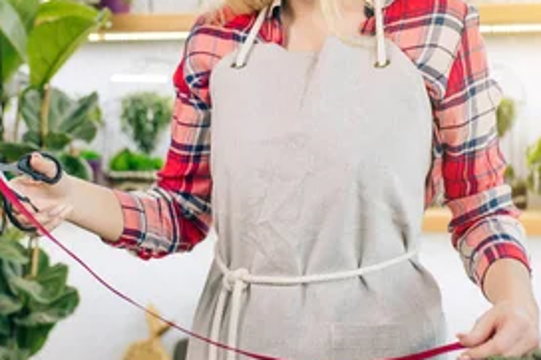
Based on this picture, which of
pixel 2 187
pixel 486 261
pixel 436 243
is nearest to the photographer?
pixel 2 187

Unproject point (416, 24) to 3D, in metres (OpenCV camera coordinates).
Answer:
(0.20, -0.21, 1.34)

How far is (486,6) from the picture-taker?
2.65 metres

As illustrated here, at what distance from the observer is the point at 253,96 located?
132cm

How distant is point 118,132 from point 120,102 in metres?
0.11

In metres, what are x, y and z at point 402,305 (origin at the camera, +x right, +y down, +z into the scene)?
(0.17, 0.16, 1.29)

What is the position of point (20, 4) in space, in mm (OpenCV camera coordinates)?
(-524, -368, 2083)

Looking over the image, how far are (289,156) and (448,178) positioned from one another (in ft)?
0.76

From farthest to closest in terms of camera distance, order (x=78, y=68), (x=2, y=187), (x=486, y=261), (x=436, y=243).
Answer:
(x=78, y=68)
(x=436, y=243)
(x=486, y=261)
(x=2, y=187)

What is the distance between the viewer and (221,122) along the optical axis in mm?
1351

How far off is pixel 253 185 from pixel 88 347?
2.07 meters

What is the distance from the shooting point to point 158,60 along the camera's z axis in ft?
10.7

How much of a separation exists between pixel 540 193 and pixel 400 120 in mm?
1558

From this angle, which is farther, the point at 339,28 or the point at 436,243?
the point at 436,243

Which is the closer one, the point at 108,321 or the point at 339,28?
the point at 339,28

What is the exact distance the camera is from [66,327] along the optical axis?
3.25 meters

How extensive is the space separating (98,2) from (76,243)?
2.46 ft

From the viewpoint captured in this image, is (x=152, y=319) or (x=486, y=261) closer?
(x=486, y=261)

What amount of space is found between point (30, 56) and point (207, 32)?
31.1 inches

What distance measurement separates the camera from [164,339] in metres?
3.16

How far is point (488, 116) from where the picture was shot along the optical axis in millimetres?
1348

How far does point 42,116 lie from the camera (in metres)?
2.29

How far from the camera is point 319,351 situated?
127 cm
